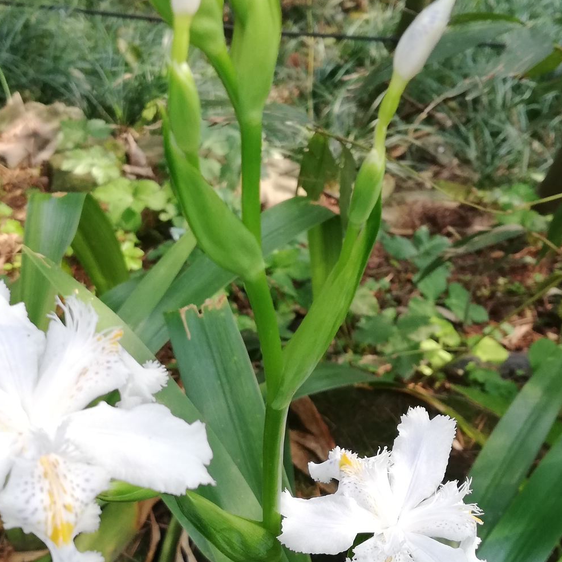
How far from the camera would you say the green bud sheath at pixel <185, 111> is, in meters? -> 0.147
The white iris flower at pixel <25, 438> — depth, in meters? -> 0.160
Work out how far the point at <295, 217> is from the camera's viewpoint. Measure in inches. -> 12.2
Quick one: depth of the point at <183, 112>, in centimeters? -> 14.7
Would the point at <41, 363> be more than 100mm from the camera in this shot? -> Yes.
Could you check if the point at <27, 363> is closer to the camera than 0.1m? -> No.
